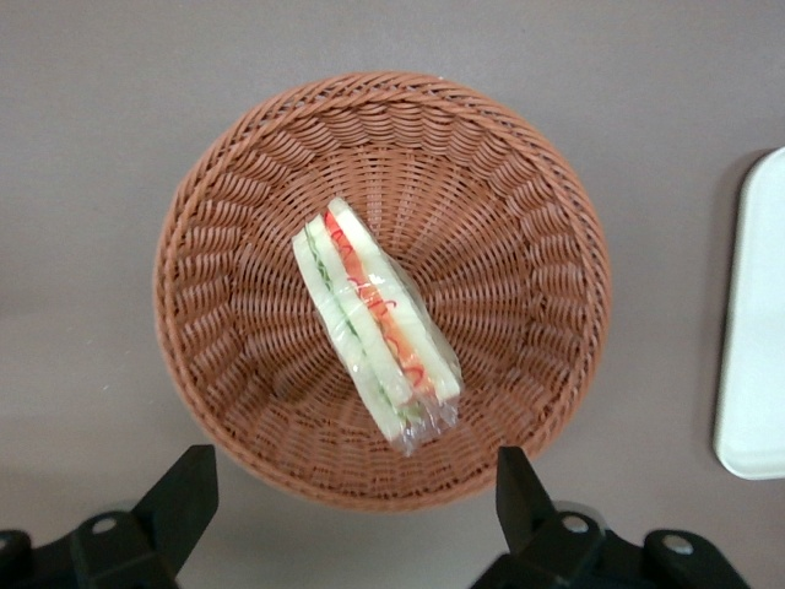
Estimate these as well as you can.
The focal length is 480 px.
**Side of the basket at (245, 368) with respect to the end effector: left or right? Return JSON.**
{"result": "left"}

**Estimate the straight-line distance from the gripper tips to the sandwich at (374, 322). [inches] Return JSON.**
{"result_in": 4.3}

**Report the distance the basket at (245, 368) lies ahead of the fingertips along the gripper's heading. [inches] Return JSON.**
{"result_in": 7.5}

